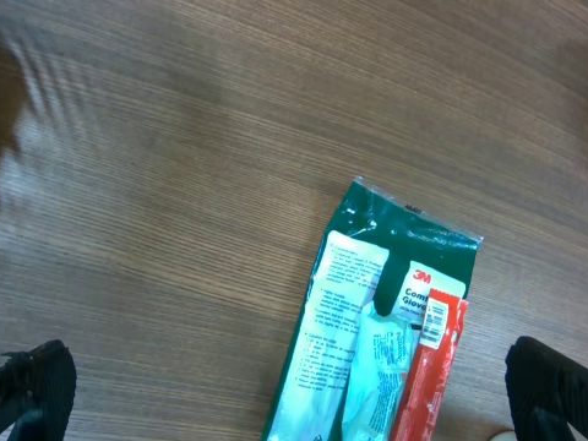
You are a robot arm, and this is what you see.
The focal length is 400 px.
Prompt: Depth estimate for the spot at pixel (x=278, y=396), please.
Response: Roughly 28.2cm.

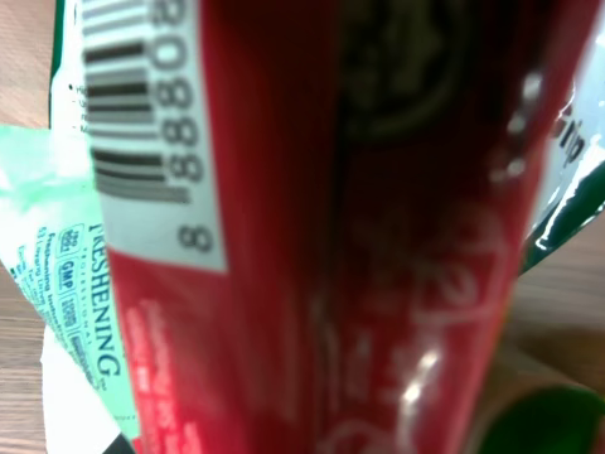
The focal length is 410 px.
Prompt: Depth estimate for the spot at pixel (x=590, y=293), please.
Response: Roughly 23.5cm.

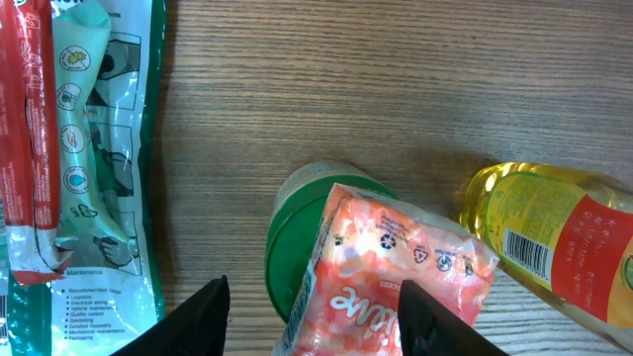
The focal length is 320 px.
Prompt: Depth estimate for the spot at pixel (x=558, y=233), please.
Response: Roughly 13.6cm.

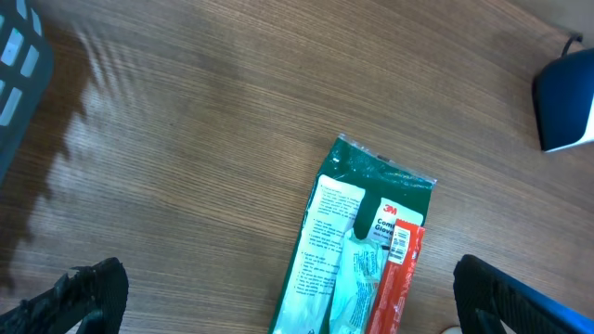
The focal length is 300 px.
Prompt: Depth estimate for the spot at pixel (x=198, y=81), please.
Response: Roughly 28.6cm.

